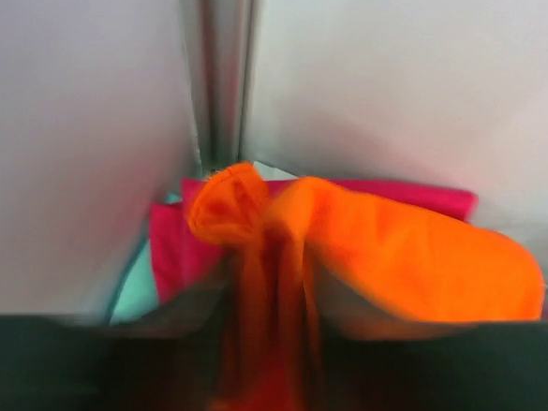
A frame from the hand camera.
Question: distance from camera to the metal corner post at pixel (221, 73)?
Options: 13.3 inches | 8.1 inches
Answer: 8.1 inches

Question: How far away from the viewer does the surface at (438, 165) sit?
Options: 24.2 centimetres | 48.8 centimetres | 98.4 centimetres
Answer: 24.2 centimetres

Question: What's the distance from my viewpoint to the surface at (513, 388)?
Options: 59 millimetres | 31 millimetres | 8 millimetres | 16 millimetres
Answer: 31 millimetres

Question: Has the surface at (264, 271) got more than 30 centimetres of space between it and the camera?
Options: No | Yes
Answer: No

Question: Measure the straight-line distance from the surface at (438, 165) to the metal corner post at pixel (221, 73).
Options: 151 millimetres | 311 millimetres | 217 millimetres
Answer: 151 millimetres

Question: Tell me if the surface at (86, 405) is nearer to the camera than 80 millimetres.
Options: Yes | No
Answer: Yes

